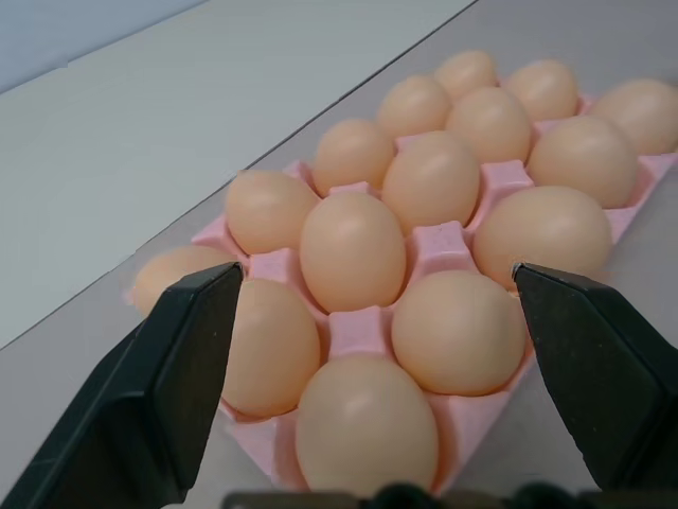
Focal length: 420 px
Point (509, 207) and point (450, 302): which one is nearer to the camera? point (450, 302)
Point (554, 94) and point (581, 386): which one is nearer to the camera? point (581, 386)
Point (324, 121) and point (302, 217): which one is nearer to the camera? point (302, 217)
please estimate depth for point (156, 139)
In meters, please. roughly 0.279 m
